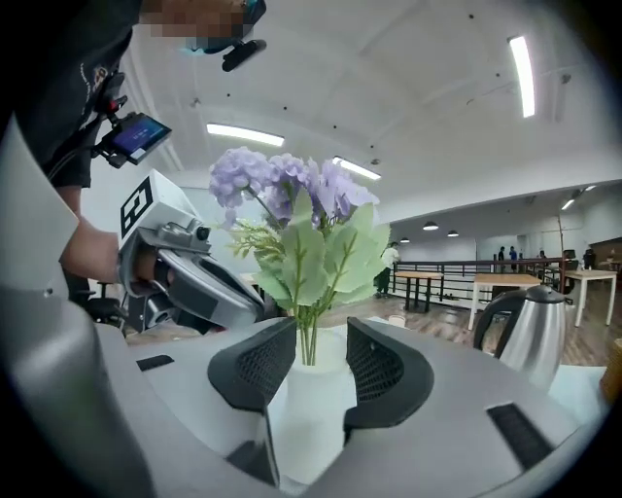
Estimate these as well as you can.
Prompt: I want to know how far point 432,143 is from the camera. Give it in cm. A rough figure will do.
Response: 226 centimeters

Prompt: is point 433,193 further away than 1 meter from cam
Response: yes

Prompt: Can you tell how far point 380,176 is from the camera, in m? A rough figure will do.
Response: 2.80 meters

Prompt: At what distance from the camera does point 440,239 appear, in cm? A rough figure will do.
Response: 375 centimeters

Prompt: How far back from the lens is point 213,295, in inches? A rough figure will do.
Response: 4 inches

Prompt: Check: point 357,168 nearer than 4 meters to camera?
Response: yes

